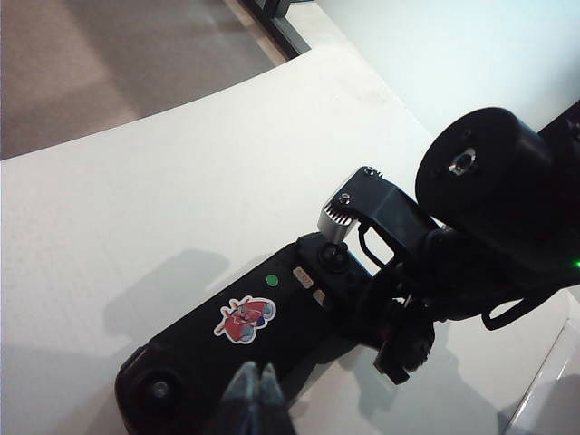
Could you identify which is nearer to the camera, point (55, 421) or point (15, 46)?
point (55, 421)

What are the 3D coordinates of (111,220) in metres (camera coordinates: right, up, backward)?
(-0.157, -0.002, -0.347)

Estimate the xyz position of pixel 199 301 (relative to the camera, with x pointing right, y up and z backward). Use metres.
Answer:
(-0.081, -0.069, -0.343)

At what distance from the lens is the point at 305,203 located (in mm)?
439

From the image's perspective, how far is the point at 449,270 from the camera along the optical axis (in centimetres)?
25.9

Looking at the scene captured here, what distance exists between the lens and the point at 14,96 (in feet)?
3.49

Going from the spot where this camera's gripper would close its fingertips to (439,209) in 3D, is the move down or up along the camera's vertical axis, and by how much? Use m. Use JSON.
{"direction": "up", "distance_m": 0.042}

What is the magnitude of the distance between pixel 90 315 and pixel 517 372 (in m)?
0.42

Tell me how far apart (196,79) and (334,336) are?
120.8cm

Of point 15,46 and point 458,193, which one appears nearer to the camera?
point 458,193

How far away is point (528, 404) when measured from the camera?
0.42m

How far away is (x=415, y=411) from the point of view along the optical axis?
14.57 inches

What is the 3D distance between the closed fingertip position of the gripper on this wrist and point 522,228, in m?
0.15

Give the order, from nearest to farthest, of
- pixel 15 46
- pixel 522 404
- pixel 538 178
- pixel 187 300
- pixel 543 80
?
pixel 538 178 → pixel 187 300 → pixel 522 404 → pixel 543 80 → pixel 15 46

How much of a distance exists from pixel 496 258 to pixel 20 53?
4.389 ft

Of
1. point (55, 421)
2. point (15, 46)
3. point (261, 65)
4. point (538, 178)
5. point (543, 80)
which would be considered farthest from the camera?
point (261, 65)

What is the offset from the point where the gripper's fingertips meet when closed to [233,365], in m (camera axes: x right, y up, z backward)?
(-0.037, -0.069, -0.205)

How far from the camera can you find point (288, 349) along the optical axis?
0.32 m

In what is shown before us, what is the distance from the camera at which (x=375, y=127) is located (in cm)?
55.1

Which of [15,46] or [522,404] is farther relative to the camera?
[15,46]

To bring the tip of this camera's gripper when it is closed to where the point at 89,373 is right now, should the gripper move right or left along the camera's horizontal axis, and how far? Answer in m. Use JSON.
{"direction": "left", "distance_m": 0.136}

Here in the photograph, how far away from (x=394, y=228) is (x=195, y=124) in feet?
0.82

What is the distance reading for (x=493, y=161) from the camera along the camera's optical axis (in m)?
0.18

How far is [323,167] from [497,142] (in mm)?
298

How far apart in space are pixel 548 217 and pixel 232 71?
1404 millimetres

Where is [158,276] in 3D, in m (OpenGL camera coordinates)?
(-0.115, -0.048, -0.340)

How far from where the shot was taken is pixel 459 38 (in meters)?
1.02
